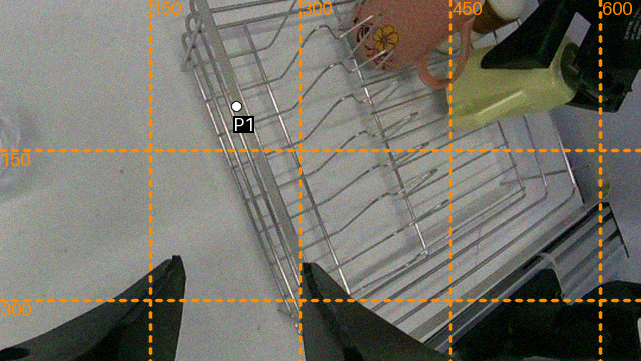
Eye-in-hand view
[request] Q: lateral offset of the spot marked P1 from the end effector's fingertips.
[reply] left 12 mm
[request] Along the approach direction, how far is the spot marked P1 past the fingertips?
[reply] 180 mm
